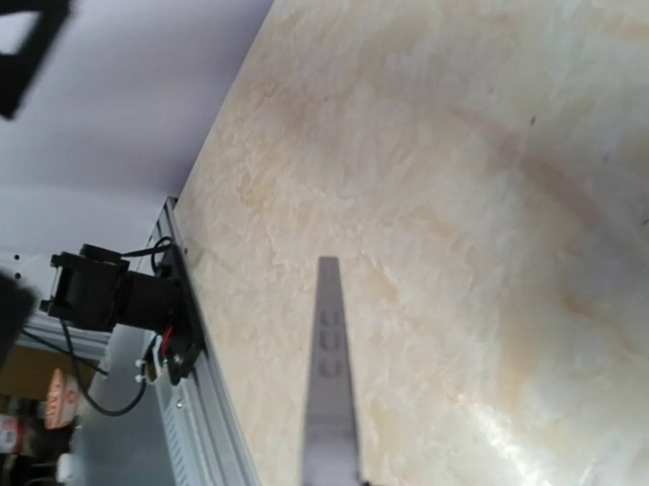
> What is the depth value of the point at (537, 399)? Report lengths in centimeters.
21
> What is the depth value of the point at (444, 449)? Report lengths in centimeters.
25
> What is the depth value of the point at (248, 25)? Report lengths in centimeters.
66
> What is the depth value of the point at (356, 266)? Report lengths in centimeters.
35
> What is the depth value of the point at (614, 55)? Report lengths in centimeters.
22
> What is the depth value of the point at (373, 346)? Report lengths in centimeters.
31
